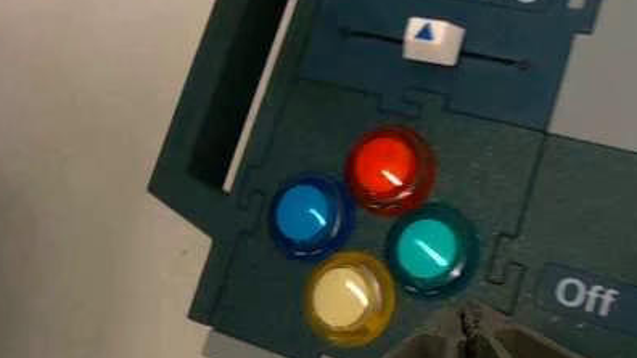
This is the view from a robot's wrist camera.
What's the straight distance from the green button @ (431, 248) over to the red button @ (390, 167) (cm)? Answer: about 3.2 cm
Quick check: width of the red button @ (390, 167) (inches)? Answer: about 1.2 in
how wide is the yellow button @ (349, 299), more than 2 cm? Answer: yes
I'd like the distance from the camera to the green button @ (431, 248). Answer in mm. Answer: about 227 mm
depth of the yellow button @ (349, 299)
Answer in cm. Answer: about 23.2 cm
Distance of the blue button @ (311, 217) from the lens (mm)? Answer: about 241 mm
